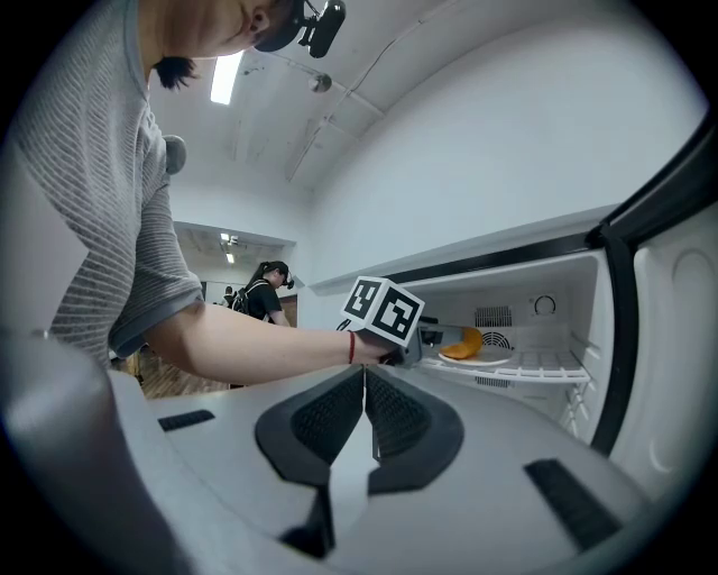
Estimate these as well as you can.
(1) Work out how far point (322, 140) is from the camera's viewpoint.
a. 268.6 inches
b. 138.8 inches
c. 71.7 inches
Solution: c. 71.7 inches
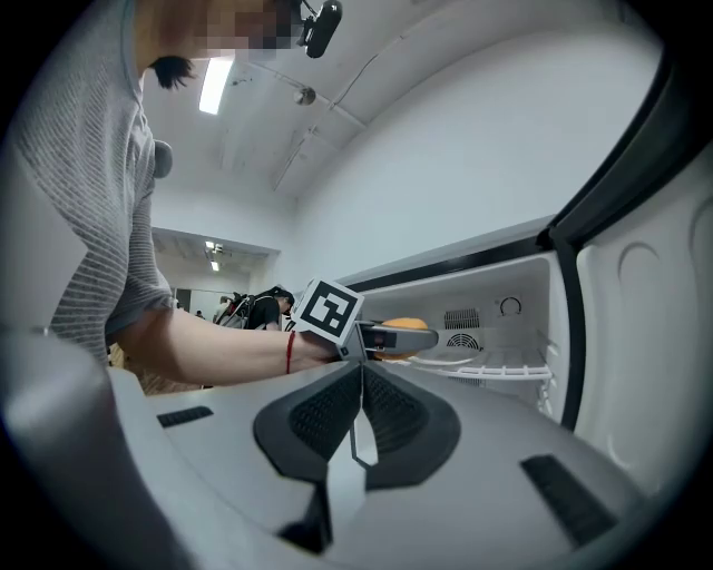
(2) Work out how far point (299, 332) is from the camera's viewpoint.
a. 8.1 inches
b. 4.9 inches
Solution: a. 8.1 inches
